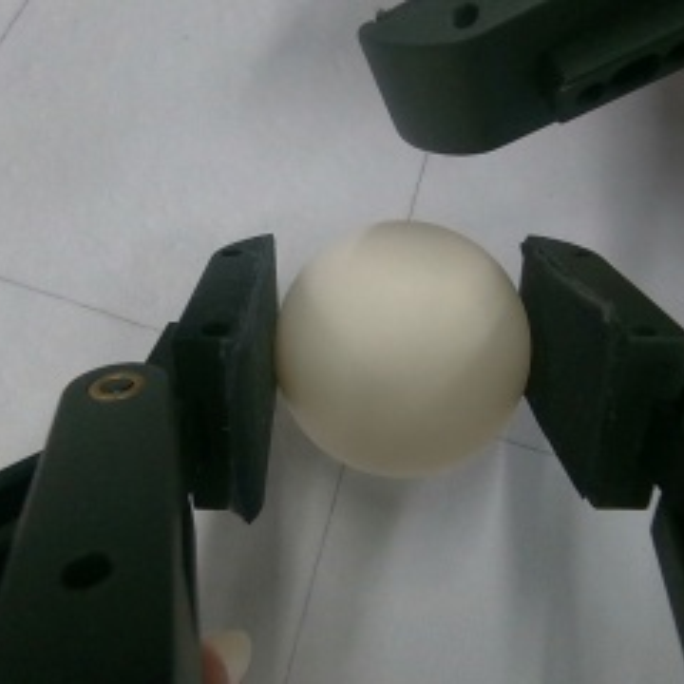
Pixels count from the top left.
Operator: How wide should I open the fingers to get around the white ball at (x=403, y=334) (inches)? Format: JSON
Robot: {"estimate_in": 1.4}
